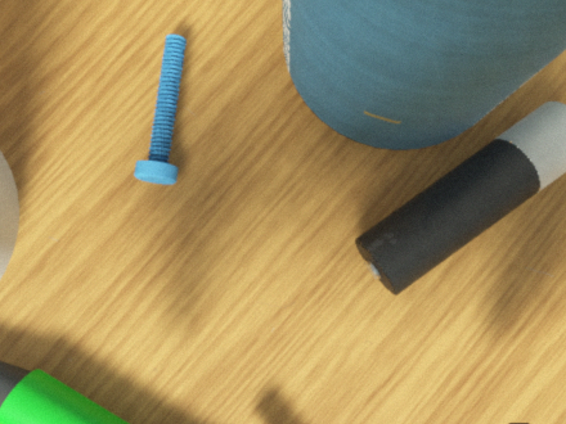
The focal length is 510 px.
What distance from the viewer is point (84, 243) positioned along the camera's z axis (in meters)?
0.14

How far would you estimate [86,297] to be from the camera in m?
0.14

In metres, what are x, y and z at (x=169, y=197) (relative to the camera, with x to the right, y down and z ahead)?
(-0.033, -0.004, 0.146)

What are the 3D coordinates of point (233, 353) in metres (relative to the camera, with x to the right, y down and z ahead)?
(-0.014, 0.039, 0.140)

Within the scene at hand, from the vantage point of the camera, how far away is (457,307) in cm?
14.1

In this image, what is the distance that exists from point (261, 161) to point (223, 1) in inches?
1.96

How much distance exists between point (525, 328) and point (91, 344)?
0.12 metres

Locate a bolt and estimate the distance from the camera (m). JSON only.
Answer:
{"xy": [164, 116], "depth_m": 0.140}

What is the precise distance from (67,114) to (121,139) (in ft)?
0.06

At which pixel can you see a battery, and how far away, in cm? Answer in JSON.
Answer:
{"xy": [475, 195], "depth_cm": 12.7}

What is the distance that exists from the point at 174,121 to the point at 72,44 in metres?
0.04

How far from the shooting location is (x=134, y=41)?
152mm

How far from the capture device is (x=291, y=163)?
0.15 meters

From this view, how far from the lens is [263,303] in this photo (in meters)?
0.14

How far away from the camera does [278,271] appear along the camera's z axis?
143 millimetres

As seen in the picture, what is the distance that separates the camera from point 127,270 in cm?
14.4
